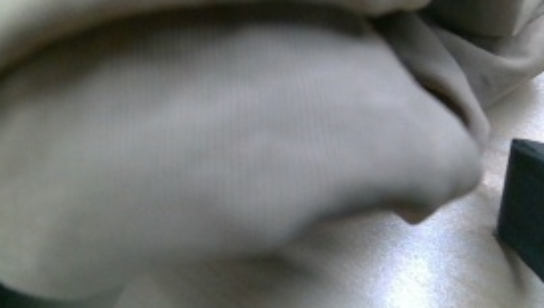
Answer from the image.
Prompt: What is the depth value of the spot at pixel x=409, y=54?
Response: 60 mm

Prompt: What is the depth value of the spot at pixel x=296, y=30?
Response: 48 mm

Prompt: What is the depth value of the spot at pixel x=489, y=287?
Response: 94 mm

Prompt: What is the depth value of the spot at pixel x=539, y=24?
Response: 90 mm

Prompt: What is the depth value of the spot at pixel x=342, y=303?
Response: 100 mm

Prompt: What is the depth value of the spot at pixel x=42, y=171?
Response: 45 mm

